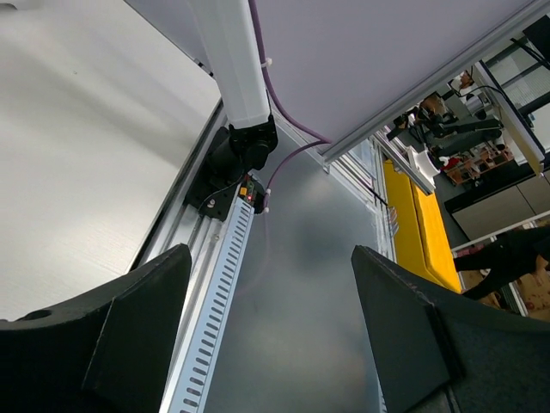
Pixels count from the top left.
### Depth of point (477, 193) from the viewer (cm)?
474.2cm from the camera.

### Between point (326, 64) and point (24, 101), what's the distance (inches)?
It comes to 22.1in.

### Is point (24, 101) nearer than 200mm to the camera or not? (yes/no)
no

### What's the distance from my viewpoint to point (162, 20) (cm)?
About 67.2cm.

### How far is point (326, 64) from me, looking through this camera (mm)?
726mm from the camera.

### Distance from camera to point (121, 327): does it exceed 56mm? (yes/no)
yes

